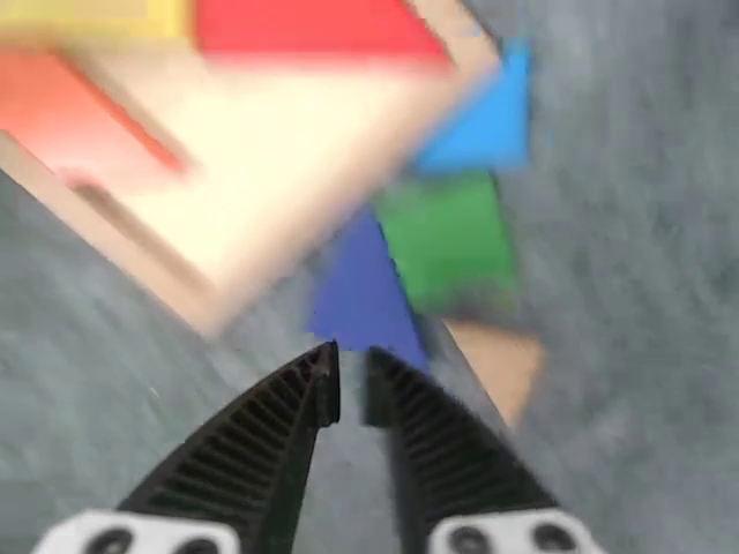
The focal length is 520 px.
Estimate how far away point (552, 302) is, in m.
0.172
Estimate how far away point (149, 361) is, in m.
0.174
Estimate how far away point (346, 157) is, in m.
0.151
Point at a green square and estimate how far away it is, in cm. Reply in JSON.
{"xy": [445, 237], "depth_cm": 15.8}
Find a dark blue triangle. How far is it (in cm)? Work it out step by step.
Pixel: (364, 294)
Opposite edges: (310, 318), (401, 287)
Size in pixels = √((401 - 310)² + (318 - 287)²) = 96 px
Real size ≈ 3.0 cm
Distance from the camera = focal length · real size / size in pixels = 520 · 3.0 / 96 = 16.2 cm
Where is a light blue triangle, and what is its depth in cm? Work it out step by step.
Pixel: (485, 121)
Opposite edges: (463, 100), (527, 151)
Size in pixels = √((527 - 463)² + (151 - 100)²) = 82 px
Real size ≈ 2.5 cm
Distance from the camera = focal length · real size / size in pixels = 520 · 2.5 / 82 = 15.9 cm
